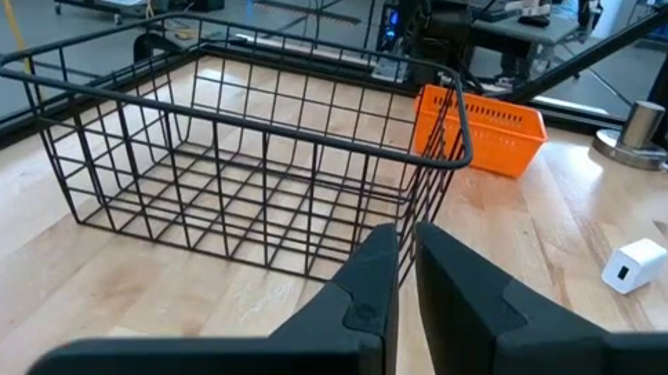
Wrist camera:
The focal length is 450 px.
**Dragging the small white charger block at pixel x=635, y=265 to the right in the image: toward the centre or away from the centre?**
Away from the centre

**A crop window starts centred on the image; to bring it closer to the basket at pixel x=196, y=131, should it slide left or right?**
Left

